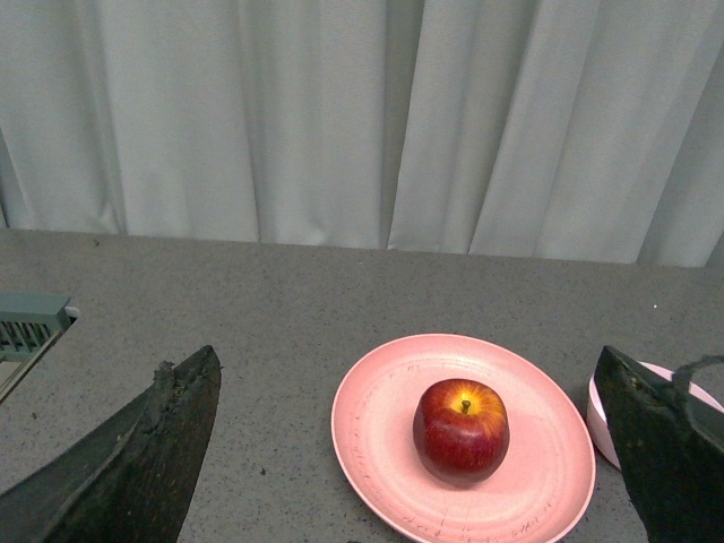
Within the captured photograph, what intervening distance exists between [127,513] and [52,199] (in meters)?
0.77

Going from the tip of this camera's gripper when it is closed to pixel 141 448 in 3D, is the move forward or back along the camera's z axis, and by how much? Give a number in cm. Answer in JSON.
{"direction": "back", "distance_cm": 3.3}

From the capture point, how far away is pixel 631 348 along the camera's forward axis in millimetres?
547

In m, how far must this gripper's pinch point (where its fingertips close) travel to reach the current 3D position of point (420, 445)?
0.28

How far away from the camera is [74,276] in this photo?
61.4 centimetres

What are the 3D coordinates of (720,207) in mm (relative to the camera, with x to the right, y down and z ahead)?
(536, -106, 668)

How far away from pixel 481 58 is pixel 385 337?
1.199 ft

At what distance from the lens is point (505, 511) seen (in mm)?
359

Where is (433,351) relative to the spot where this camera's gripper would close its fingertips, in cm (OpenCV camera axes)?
(6.9, 6.1, 39.0)

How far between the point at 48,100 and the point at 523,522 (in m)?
0.74

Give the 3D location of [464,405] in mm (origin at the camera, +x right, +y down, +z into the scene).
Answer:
(81, 100, 356)

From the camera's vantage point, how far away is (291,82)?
1.907 ft

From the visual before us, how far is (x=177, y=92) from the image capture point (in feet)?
1.92

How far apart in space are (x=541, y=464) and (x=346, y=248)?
418 mm

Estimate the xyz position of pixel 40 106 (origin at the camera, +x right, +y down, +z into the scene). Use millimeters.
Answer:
(-431, -230, 601)

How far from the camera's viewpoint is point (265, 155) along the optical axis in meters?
0.65

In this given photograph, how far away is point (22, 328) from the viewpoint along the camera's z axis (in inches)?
21.98

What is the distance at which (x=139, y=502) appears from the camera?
7.0 cm

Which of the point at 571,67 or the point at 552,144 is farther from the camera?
the point at 552,144

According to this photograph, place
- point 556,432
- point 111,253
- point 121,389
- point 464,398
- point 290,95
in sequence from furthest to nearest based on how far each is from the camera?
point 111,253
point 290,95
point 121,389
point 556,432
point 464,398

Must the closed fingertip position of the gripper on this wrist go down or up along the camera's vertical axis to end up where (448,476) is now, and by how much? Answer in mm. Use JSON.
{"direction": "down", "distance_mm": 135}

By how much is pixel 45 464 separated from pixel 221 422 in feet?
0.47

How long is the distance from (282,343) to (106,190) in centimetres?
40.8

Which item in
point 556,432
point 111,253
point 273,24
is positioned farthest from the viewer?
point 111,253

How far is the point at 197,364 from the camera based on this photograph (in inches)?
3.49

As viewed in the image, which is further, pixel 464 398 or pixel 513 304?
pixel 513 304

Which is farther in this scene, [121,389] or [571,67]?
[571,67]
